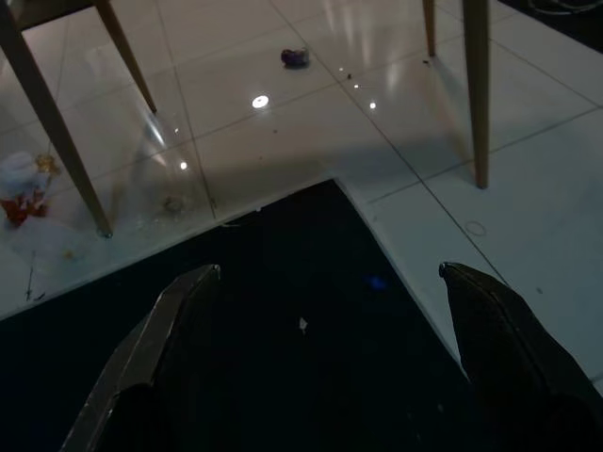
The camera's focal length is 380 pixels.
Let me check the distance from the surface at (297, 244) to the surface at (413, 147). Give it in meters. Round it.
Estimated: 0.42 meters.

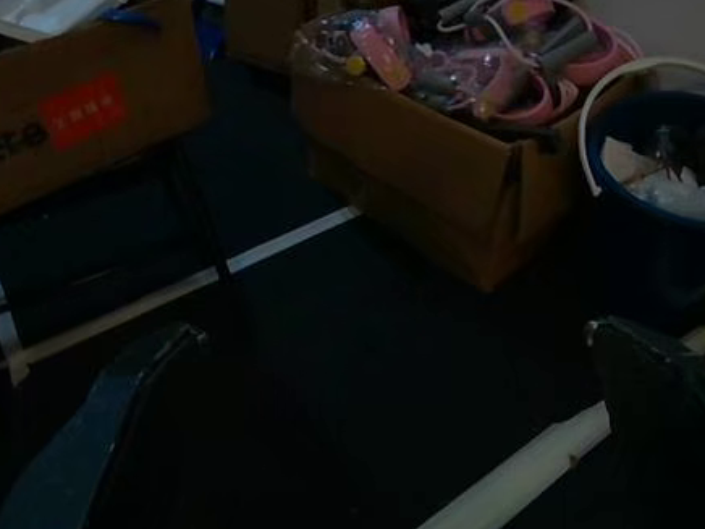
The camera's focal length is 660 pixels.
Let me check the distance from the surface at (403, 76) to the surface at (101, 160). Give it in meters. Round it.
Estimated: 0.47 meters.

